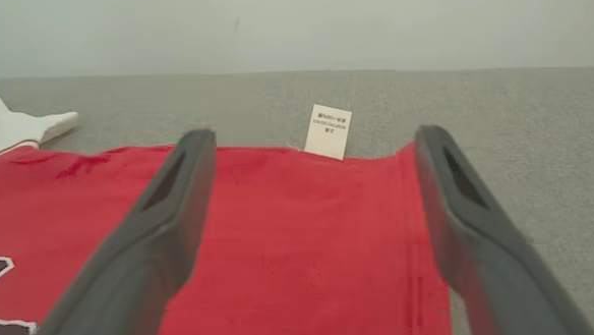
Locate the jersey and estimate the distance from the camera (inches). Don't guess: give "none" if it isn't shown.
column 290, row 254, 10.3 inches
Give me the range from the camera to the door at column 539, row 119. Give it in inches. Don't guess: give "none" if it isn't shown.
none
